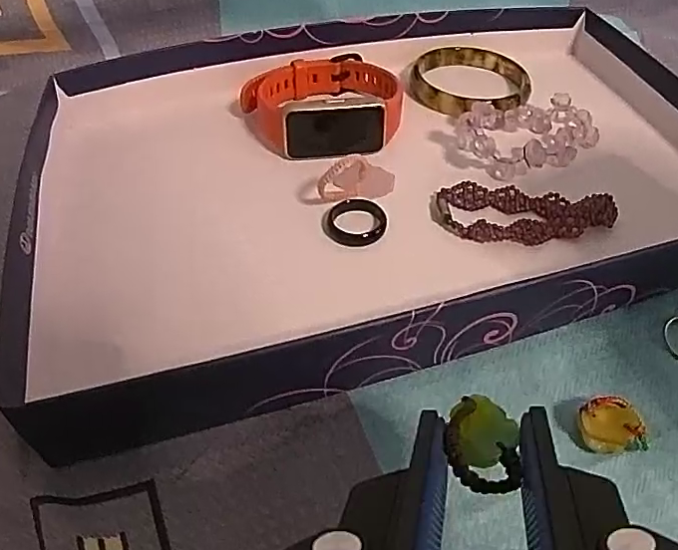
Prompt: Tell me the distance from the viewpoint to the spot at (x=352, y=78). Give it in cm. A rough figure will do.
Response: It's 29cm away.

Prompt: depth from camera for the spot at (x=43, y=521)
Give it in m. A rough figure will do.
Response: 0.15m, roughly.

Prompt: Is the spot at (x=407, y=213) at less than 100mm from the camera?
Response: no

